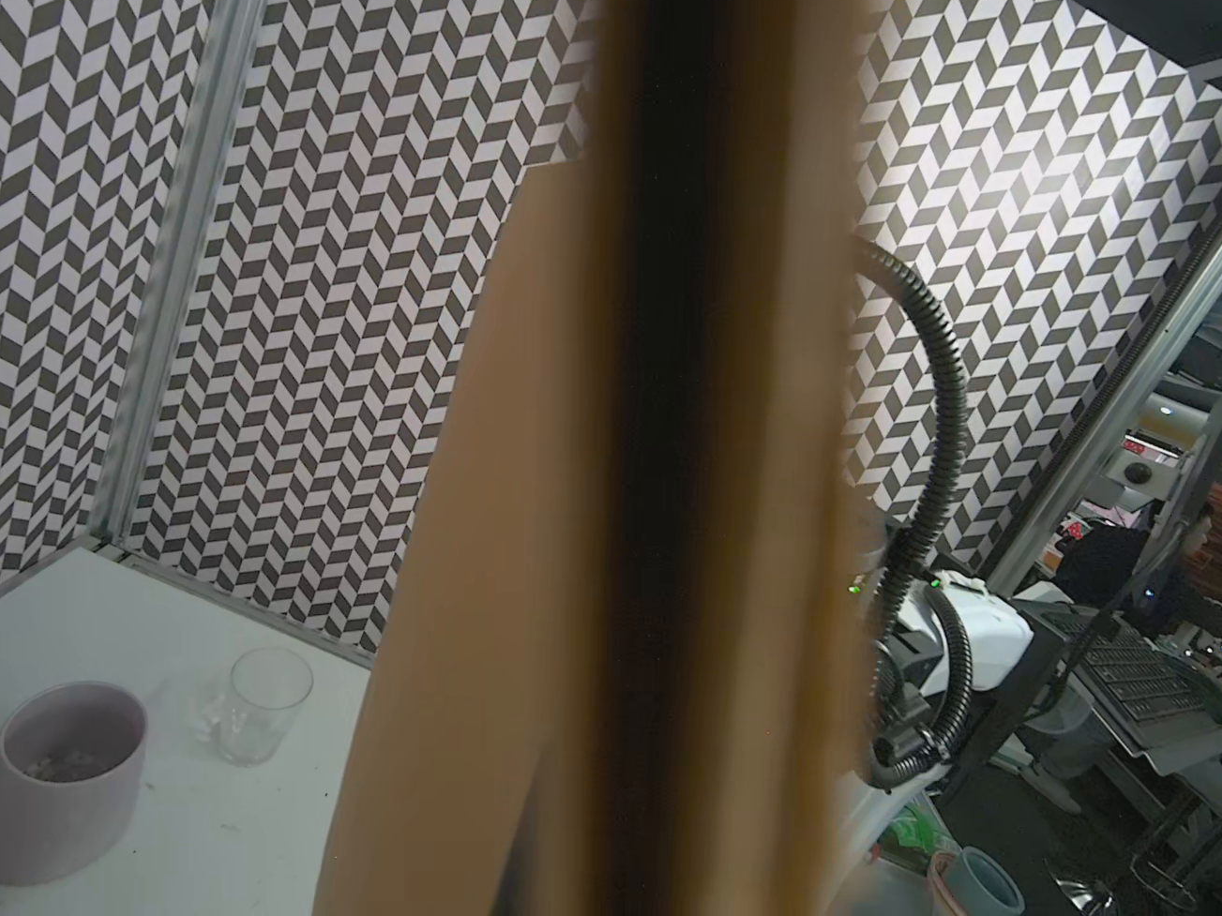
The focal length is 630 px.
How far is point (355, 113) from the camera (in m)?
0.653
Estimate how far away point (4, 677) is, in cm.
55.2
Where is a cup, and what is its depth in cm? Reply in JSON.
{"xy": [47, 816], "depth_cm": 43.5}
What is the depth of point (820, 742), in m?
0.090
